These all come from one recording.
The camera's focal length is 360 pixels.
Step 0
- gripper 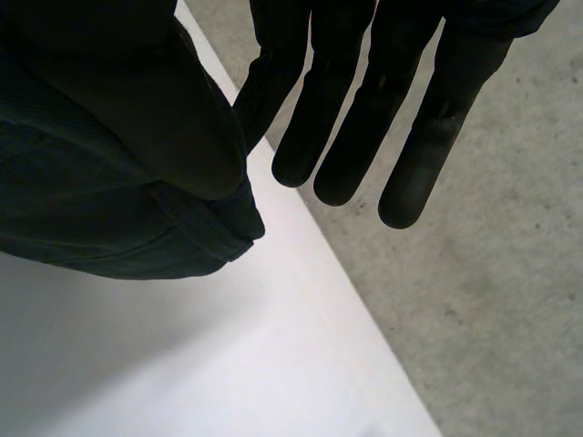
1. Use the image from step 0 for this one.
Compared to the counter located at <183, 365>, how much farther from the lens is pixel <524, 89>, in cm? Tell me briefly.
24.8 centimeters behind.
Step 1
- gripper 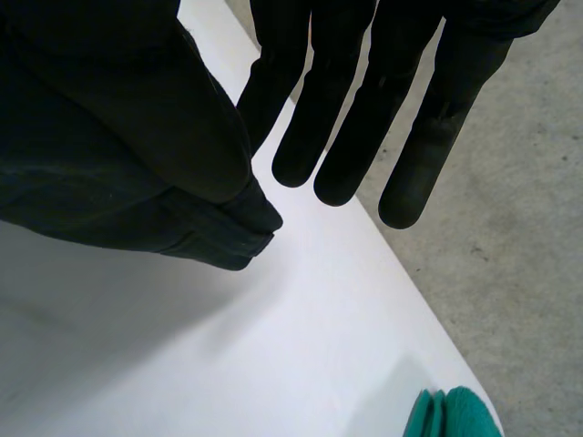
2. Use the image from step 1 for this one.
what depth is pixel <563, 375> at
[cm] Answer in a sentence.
That's 50.8 centimeters.
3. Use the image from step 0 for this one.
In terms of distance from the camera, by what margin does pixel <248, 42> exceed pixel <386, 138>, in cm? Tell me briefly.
8.5 centimeters more distance.
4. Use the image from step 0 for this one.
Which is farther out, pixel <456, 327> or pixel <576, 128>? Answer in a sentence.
My answer is pixel <456, 327>.
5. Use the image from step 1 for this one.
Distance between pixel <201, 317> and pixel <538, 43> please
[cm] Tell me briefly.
roughly 53.3 centimeters
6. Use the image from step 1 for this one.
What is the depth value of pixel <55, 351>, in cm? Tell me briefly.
Close to 13.4 centimeters.
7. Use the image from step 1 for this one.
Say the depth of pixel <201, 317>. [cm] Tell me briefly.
Somewhere near 19.6 centimeters.
